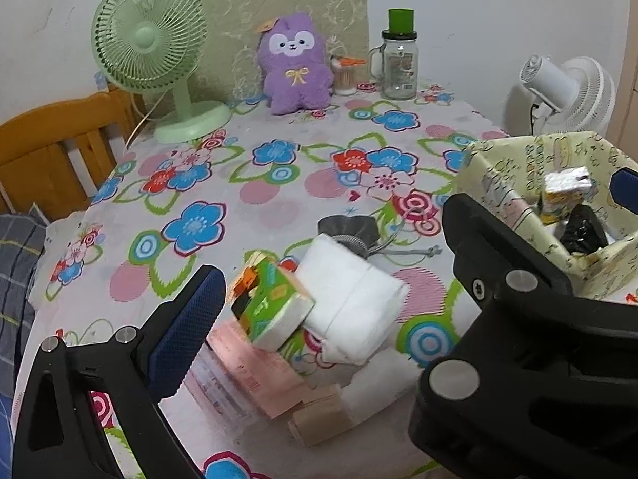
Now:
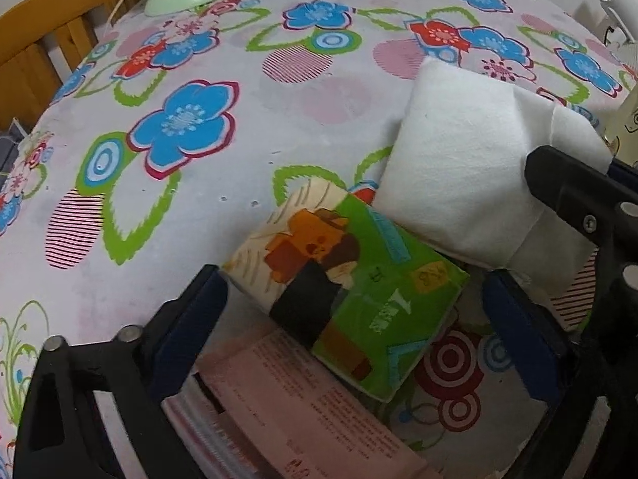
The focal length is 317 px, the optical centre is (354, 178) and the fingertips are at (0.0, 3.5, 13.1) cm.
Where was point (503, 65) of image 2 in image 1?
[391, 177]
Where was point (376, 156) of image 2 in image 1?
[296, 244]
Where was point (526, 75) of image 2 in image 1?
[407, 181]
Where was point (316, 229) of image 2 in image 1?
[250, 274]
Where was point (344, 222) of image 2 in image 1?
[257, 270]
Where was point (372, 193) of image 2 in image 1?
[291, 262]
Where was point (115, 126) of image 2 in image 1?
[150, 226]
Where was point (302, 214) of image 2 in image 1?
[247, 268]
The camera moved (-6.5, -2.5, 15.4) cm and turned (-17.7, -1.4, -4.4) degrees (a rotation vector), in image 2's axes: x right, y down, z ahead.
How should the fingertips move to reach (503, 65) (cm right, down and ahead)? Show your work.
Same point in image 1: (391, 177)
Lens distortion: too large to triangulate
Depth by eye ≈ 23.9 cm
Right of the camera ≈ 12.9 cm
Down from the camera ≈ -9.7 cm
Offset = (right, down, depth) - fingertips = (12.9, -9.7, 23.9) - (0.0, 3.5, 13.1) = (12.9, -13.2, 10.8) cm
Between the fingers? no
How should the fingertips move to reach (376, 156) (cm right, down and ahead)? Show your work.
Same point in image 1: (296, 244)
Lens distortion: small
Without the rotation = (296, 244) rotated by (17.7, 1.4, 4.4) degrees = (304, 141)
Parallax in x = 304 - 376 = -72 px
Pixels from centre = 304 - 354 = -50 px
Depth = (focal length * move right - pixels from centre * move ahead) / parallax = (317 * (-6.5) - (-50) * 15.4) / (-72) = (-2060.5 - (-770)) / (-72) = -1290.5 / (-72) = 17.9 cm
Right of the camera = (x - centre x) * depth / focal length = (376 - 354) * 17.9 / 317 = 1.2 cm
Down from the camera = (y - centre y) * depth / focal length = (156 - 178) * 17.9 / 317 = -1.2 cm
Offset = (right, down, depth) - fingertips = (1.2, -1.2, 17.9) - (0.0, 3.5, 13.1) = (1.2, -4.7, 4.8) cm
Between the fingers? no
